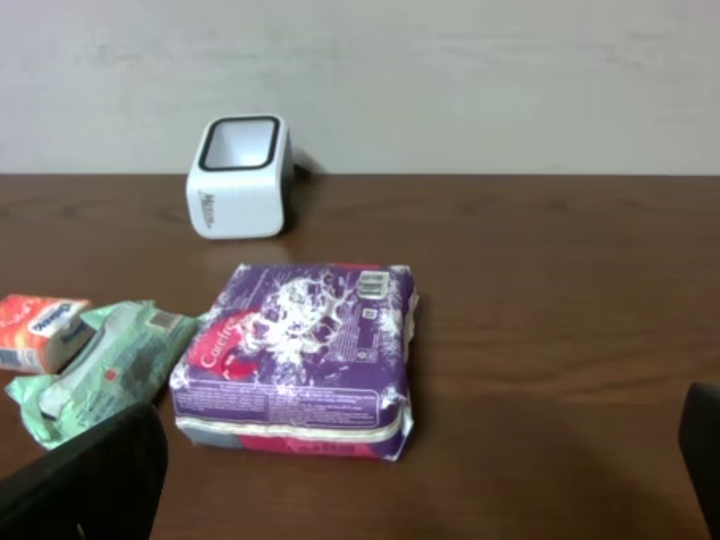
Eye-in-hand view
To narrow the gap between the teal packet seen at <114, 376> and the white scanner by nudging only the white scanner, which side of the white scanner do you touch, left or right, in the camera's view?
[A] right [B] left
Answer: [A] right
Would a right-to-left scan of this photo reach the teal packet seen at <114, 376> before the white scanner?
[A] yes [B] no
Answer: [B] no
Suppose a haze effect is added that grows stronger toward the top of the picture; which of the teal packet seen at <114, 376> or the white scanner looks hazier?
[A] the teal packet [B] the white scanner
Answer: [B] the white scanner
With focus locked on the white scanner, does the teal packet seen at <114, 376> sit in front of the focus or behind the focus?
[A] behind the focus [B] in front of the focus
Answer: [B] in front of the focus
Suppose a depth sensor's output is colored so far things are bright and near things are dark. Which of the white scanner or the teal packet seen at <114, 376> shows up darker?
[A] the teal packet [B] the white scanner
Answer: [A] the teal packet
